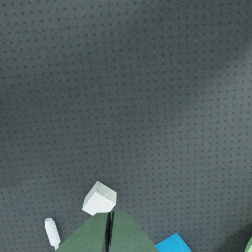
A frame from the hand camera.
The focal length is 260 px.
Needed: the hand-frame displacement taking the fingertips to the plug seen at (52, 232). Measure in cm.
left by 8.8, down by 11.4 and forward by 18.7
Is the cube seen at (99, 199) positioned to the left or right of the gripper in this frame?
left
Camera distance of the cube seen at (99, 199), in cm?
30.6
